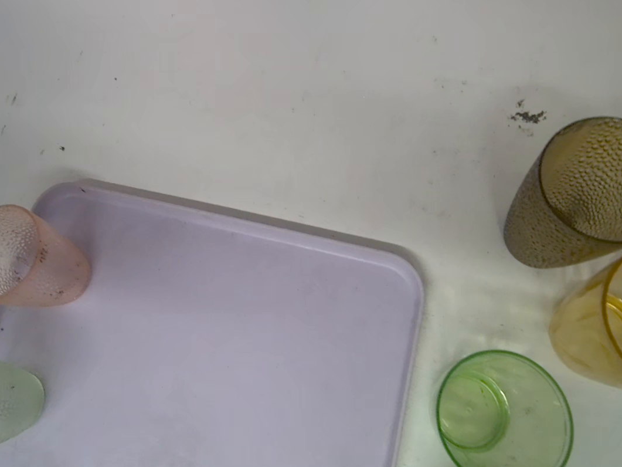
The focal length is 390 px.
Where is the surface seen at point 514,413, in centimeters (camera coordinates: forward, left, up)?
(28.5, -14.6, -12.2)

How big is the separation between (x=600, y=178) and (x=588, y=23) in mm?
183

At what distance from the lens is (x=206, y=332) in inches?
13.14

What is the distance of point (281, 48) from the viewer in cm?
42.5

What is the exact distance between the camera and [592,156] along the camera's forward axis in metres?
0.285

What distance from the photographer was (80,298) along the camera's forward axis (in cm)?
35.6

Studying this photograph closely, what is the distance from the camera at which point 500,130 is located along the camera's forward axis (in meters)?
0.370

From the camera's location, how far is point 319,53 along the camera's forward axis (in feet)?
1.373

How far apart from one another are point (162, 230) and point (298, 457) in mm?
224

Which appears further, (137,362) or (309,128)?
(309,128)

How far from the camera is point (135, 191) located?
0.384 meters

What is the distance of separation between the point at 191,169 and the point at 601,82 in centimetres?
38.0

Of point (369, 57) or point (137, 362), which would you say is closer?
point (137, 362)

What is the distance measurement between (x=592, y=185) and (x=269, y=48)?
12.39 inches

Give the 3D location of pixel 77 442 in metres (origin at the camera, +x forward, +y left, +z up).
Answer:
(0.314, 0.200, -0.168)

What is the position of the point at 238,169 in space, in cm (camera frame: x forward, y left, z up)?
(38.5, 7.1, 5.6)

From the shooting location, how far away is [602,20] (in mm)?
394

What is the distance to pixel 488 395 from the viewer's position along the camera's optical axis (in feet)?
0.979

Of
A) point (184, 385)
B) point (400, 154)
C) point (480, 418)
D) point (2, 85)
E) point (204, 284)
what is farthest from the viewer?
point (2, 85)

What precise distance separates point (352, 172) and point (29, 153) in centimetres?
34.8

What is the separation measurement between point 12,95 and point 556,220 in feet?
1.795

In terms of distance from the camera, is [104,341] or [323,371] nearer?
[323,371]

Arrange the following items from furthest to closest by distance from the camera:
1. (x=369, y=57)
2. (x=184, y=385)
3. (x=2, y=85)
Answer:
(x=2, y=85)
(x=369, y=57)
(x=184, y=385)
